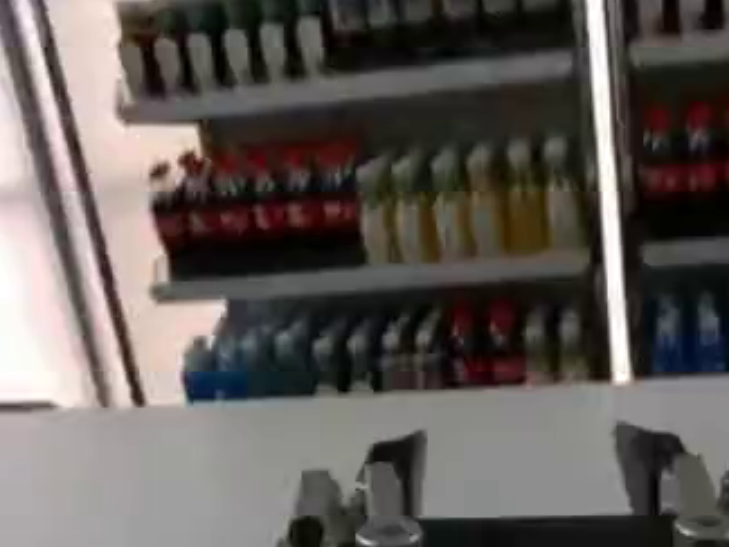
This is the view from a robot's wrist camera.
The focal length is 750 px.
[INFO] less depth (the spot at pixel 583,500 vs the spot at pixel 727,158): the spot at pixel 583,500
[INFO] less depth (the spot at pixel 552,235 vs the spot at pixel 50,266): the spot at pixel 552,235
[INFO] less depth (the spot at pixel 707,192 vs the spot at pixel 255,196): the spot at pixel 707,192
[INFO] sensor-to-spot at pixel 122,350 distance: 1.57 m
